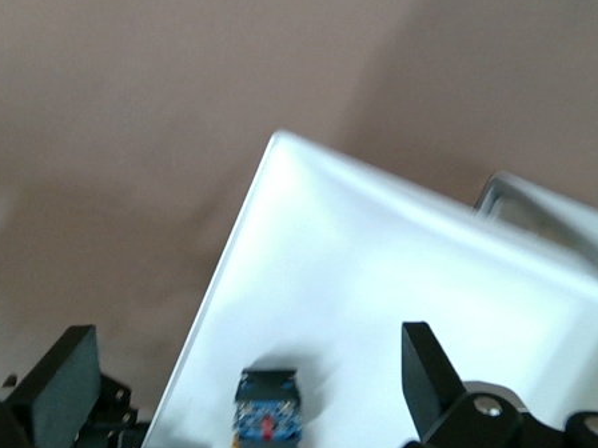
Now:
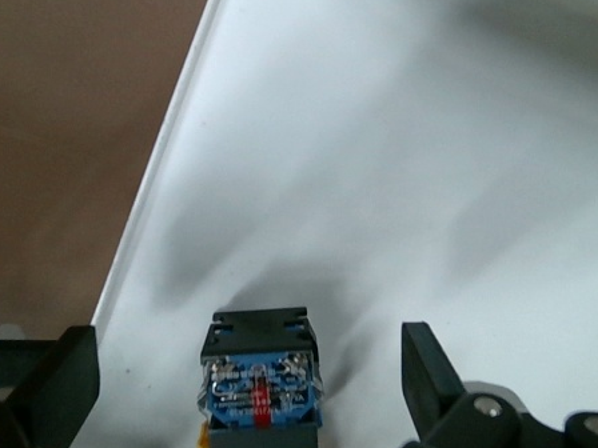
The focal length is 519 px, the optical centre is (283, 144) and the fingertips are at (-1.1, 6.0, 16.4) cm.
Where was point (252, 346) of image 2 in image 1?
[263, 395]
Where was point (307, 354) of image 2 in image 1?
[294, 401]
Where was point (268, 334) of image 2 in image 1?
[273, 388]
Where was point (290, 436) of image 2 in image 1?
[282, 447]
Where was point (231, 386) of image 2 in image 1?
[251, 417]
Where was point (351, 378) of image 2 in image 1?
[321, 412]
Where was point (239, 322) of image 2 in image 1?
[257, 378]
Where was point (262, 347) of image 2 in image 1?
[269, 397]
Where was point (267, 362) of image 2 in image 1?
[271, 406]
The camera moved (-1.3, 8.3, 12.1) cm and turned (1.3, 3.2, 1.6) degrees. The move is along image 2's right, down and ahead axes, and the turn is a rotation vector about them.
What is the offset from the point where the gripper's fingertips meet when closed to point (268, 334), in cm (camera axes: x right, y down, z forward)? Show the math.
Match in image 1: (273, 388)
Lens distortion: small
With the camera's turn undone = (273, 388) rotated by (-1.3, -3.2, -1.6) degrees = (251, 404)
Parallax in y = 404 - 334 = 70 px
Pixels from centre = 404 - 144 = 260 px
Depth = (focal length × move down - pixels from centre × move ahead) / parallax = (519 × 8.3 - 260 × 12.1) / 70 = (4307.7 - 3146) / 70 = 1161.7 / 70 = 16.6 cm
Right of the camera = (x - centre x) × depth / focal length = (268 - 283) × 16.6 / 519 = -0.5 cm
Down from the camera = (y - centre y) × depth / focal length = (334 - 144) × 16.6 / 519 = 6.1 cm
From the fingertips = (right, down, depth) - fingertips = (-0.5, 6.1, 16.6) - (-1.1, 6.0, 16.4) = (0.6, 0.1, 0.2) cm
Would closing now pinch that exact spot? yes
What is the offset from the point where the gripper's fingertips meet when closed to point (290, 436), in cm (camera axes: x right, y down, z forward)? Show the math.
Match in image 1: (282, 447)
Lens distortion: small
With the camera's turn undone = (282, 447) rotated by (-1.3, -3.2, -1.6) degrees = (262, 464)
Parallax in x = 262 - 290 = -28 px
Pixels from centre = 262 - 283 = -21 px
Depth = (focal length × move right - pixels from centre × move ahead) / parallax = (519 × (-1.3) - (-21) × 12.1) / (-28) = (-674.7 - (-254.1)) / (-28) = -420.6 / (-28) = 15.0 cm
Right of the camera = (x - centre x) × depth / focal length = (290 - 283) × 15.0 / 519 = 0.2 cm
Down from the camera = (y - centre y) × depth / focal length = (436 - 144) × 15.0 / 519 = 8.4 cm
From the fingertips = (right, down, depth) - fingertips = (0.2, 8.4, 15.0) - (-1.1, 6.0, 16.4) = (1.3, 2.4, -1.4) cm
Would closing now pinch that exact spot? no
